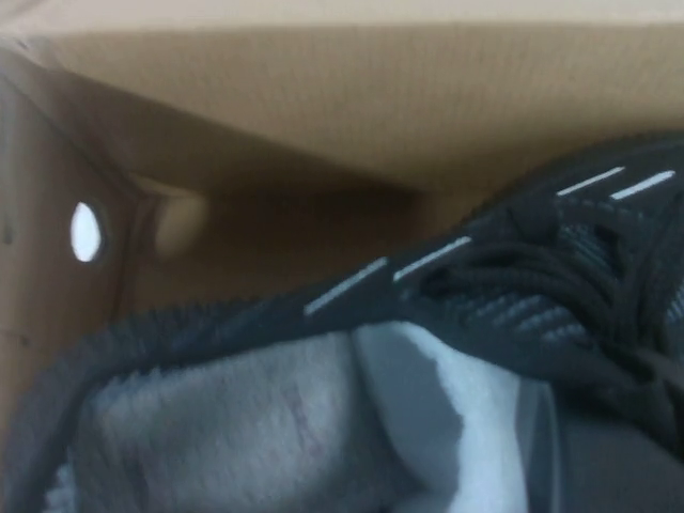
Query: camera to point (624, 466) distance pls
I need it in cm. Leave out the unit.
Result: 7.0
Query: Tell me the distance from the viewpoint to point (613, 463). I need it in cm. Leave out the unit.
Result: 7.1
